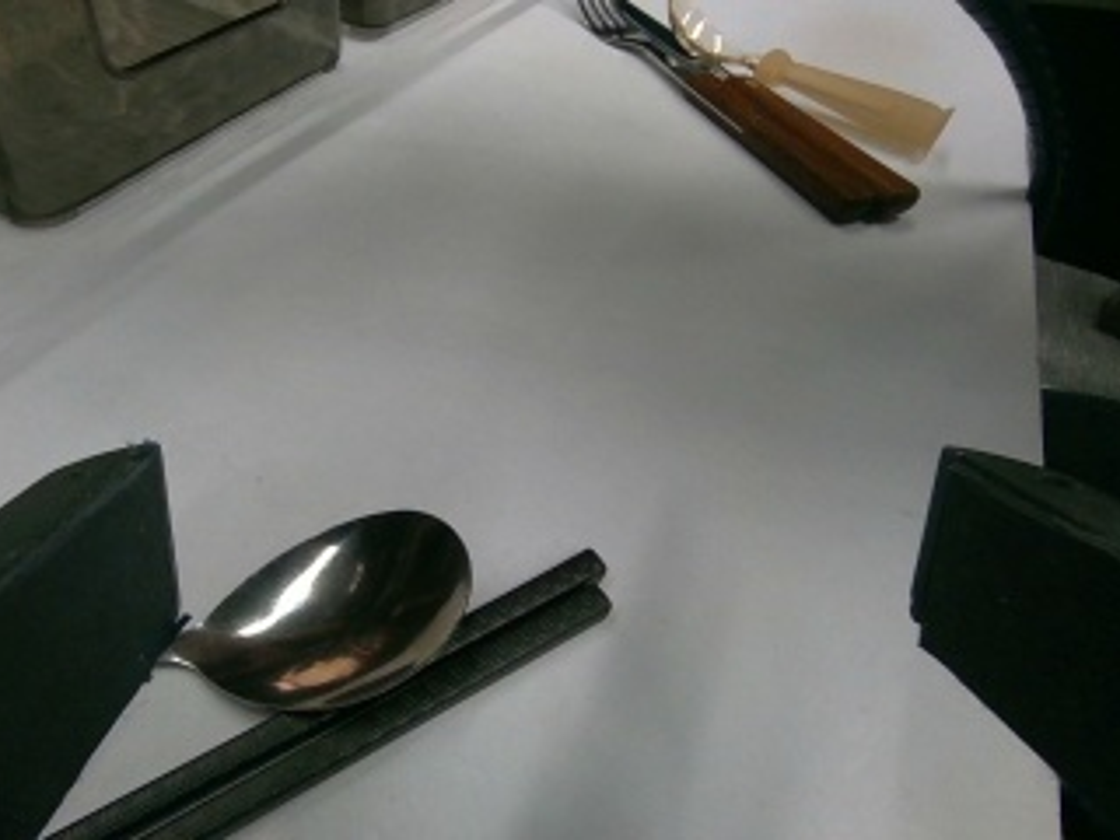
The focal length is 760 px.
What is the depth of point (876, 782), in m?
0.139
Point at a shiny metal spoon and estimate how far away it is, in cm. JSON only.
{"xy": [337, 607], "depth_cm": 13.6}
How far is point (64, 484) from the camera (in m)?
0.078
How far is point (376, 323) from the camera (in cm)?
20.5
